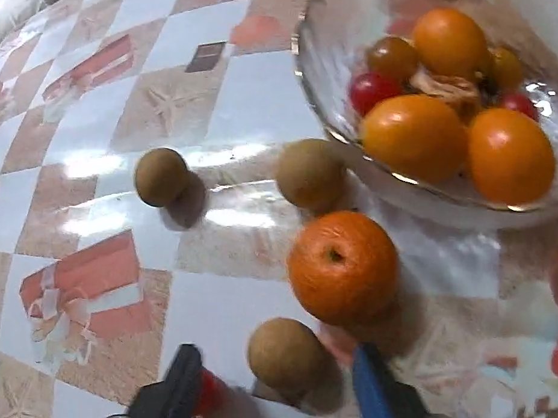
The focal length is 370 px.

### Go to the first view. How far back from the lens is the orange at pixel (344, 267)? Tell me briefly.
Approximately 0.107 metres.

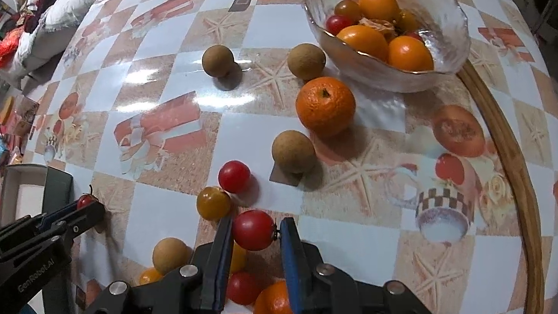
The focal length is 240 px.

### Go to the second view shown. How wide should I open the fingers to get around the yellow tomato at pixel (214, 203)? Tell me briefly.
roughly 0.021 metres

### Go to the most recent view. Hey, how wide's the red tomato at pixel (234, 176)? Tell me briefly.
I'd put it at 0.020 metres.

